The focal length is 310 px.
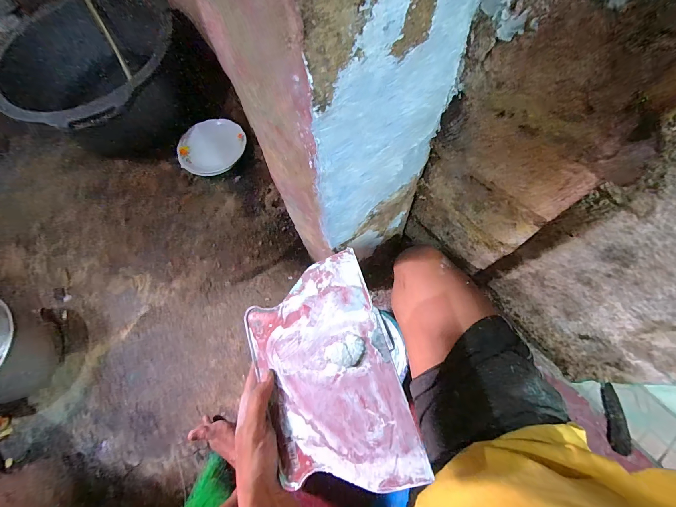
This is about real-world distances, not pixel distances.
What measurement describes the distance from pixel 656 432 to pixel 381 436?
0.740 metres

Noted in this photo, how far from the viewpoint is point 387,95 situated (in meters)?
0.248

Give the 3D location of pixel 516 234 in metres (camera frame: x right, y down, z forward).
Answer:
(0.241, -0.025, 0.419)

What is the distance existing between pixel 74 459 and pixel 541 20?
1.045 m

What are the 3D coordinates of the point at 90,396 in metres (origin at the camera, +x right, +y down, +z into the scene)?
(-0.584, 0.337, 0.731)

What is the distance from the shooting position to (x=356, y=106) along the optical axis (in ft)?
0.775

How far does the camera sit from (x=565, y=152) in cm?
28.5

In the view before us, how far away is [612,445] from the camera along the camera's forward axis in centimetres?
62.9

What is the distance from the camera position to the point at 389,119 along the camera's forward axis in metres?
0.277

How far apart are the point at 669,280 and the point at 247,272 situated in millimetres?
773

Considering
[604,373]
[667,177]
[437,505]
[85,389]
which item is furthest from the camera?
[85,389]

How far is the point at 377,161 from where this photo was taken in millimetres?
326

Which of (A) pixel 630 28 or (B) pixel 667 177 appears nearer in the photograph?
(A) pixel 630 28

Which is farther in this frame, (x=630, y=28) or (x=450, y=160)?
(x=450, y=160)

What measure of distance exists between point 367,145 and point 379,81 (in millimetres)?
64

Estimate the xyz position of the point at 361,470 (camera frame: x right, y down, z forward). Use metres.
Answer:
(0.020, 0.192, 0.275)

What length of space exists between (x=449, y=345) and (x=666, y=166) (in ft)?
1.021

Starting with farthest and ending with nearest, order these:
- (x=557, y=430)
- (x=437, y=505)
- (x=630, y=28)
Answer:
(x=557, y=430), (x=437, y=505), (x=630, y=28)

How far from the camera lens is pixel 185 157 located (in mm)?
954

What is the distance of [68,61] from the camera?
0.777 metres

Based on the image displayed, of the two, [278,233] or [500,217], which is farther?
[278,233]

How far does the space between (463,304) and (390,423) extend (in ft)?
0.845

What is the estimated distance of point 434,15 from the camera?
216mm
